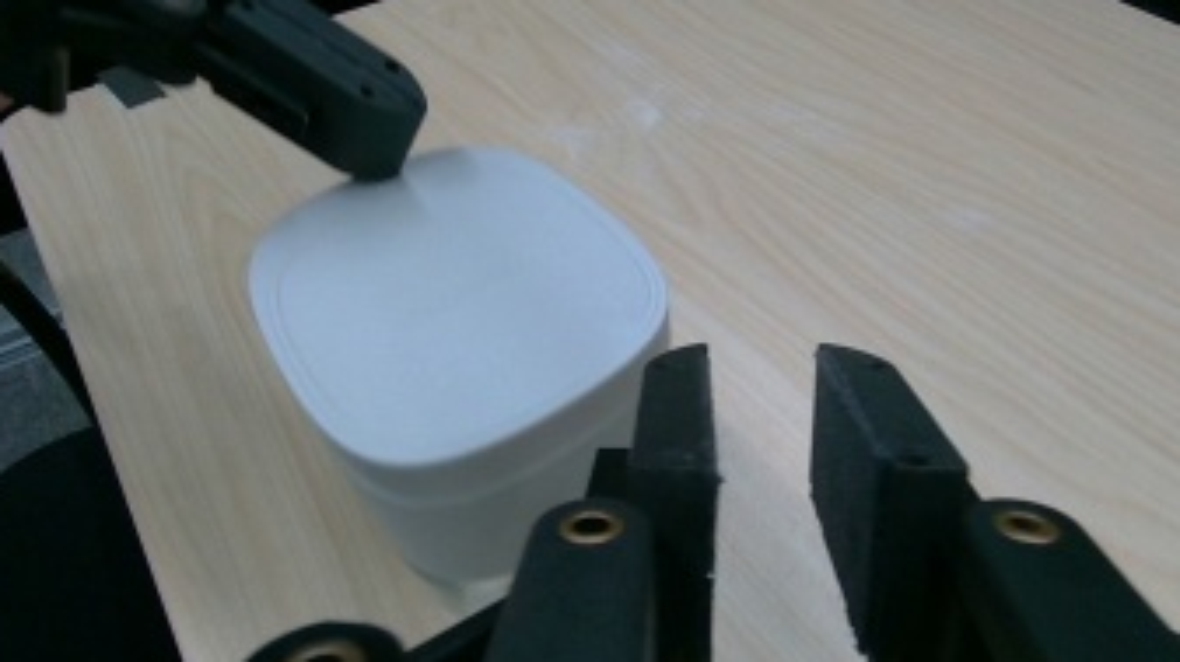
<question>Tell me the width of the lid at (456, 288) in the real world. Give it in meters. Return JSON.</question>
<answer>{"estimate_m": 0.072}</answer>
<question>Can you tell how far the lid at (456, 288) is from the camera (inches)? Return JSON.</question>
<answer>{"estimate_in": 6.1}</answer>
